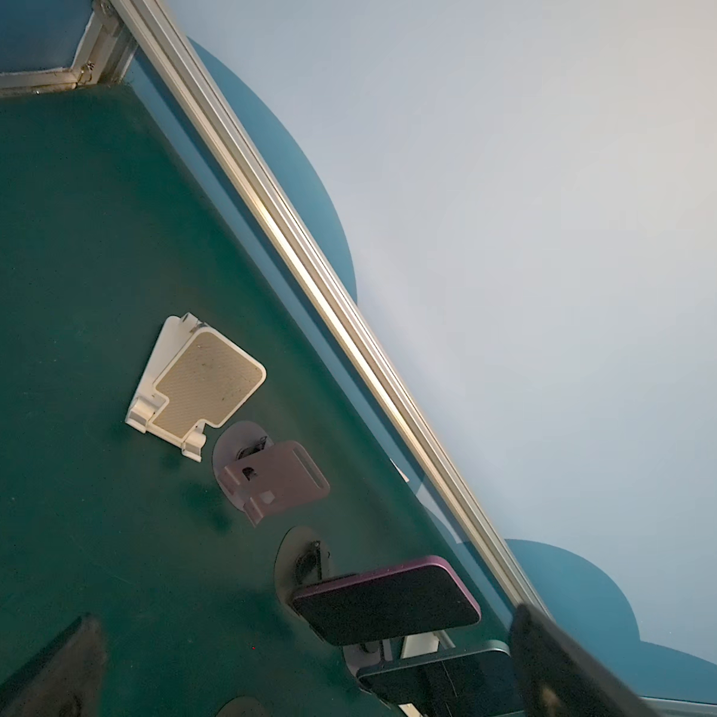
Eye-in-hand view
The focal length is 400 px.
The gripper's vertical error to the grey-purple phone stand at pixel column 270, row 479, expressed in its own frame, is 12 cm down.
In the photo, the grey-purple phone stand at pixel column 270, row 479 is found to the left of the gripper.
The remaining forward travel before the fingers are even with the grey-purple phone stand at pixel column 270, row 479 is 21 cm.
